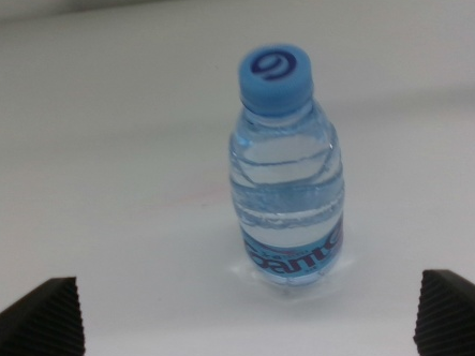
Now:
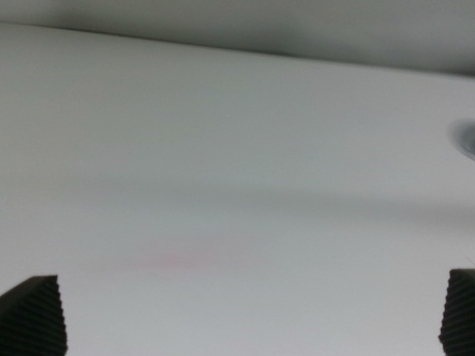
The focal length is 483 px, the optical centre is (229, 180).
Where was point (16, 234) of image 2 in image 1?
[81, 187]
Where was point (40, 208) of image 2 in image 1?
[99, 162]
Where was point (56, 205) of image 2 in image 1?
[113, 156]
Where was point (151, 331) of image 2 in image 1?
[218, 250]
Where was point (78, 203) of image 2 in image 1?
[133, 150]
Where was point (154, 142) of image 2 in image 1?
[197, 83]
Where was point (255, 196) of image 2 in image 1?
hidden
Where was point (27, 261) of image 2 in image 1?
[94, 208]
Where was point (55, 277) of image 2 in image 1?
on the gripper
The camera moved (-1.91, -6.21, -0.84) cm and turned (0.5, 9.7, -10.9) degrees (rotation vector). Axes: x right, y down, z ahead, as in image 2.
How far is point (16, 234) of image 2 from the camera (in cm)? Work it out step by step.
Same point in image 1: (81, 187)
Lens distortion: small
With the camera's turn undone = (81, 187) rotated by (-0.5, -9.7, 10.9) degrees = (-13, 154)
Shift in y = 154 - 234 = -80 px
Pixels from centre = 154 - 180 = -26 px
Depth = (focal length * move down - pixels from centre * move ahead) / shift = (483 * (-6.21) - (-26) * (-0.84)) / (-80) = (-2999.43 - 21.84) / (-80) = -3021.27 / (-80) = 37.8 cm
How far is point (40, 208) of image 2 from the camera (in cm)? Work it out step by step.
Same point in image 1: (99, 162)
Lens distortion: small
With the camera's turn undone = (99, 162) rotated by (-0.5, -9.7, 10.9) degrees = (13, 131)
Shift in y = 131 - 208 = -77 px
Pixels from centre = 131 - 180 = -49 px
Depth = (focal length * move down - pixels from centre * move ahead) / shift = (483 * (-6.21) - (-49) * (-0.84)) / (-77) = (-2999.43 - 41.16) / (-77) = -3040.59 / (-77) = 39.5 cm
